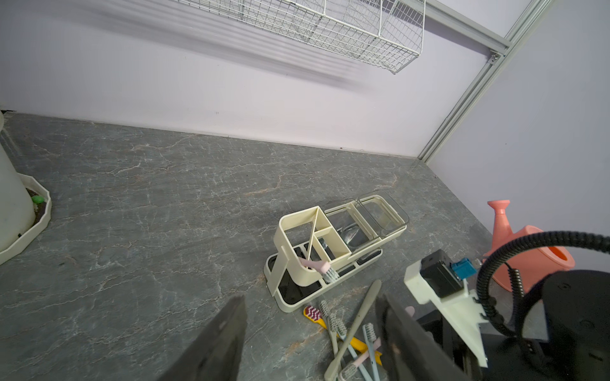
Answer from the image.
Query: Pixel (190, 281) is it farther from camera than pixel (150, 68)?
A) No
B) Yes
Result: A
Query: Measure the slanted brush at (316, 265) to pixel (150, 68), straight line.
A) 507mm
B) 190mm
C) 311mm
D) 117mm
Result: A
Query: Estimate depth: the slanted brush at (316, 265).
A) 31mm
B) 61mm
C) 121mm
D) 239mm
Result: D
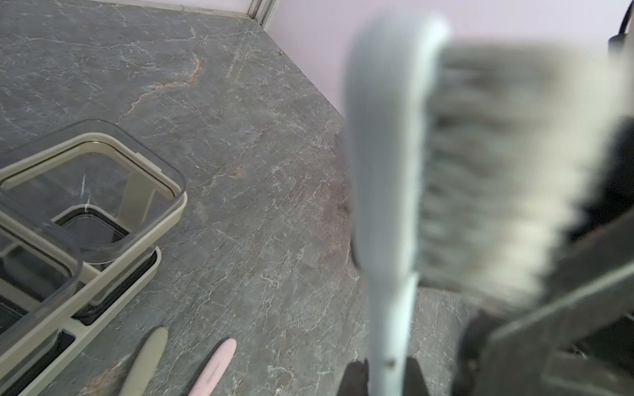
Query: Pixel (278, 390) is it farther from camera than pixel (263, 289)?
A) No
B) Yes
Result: A
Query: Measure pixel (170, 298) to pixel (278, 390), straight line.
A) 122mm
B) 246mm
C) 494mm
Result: A
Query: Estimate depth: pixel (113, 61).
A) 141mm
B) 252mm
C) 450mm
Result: C
